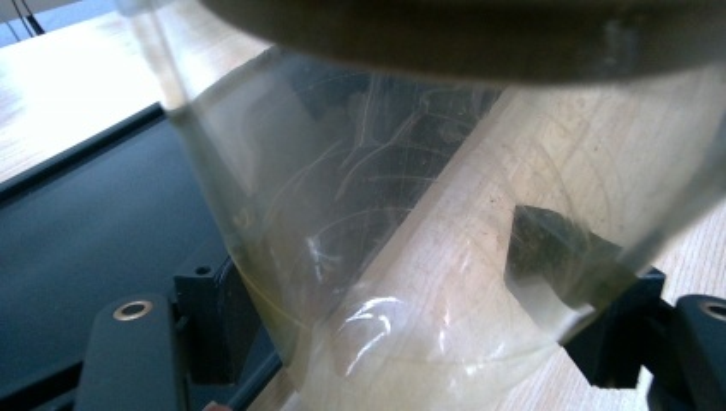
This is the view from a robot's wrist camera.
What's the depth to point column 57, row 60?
0.334 metres
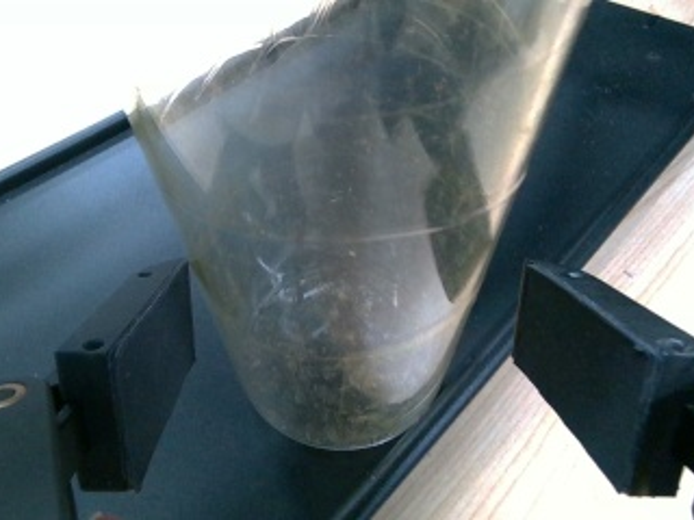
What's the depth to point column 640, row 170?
0.202 metres
